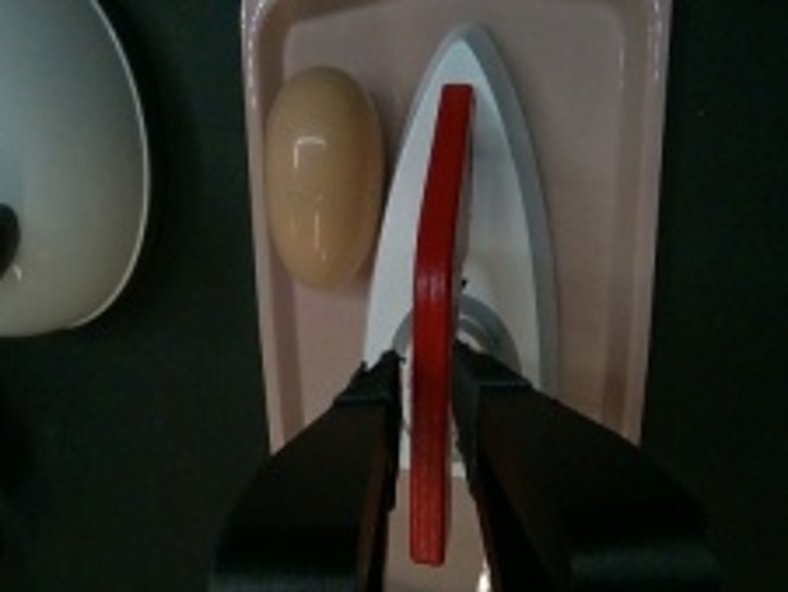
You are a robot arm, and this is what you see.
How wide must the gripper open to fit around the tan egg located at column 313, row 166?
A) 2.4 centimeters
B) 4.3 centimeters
B

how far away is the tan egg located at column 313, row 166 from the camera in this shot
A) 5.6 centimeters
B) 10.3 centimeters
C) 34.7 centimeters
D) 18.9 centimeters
D

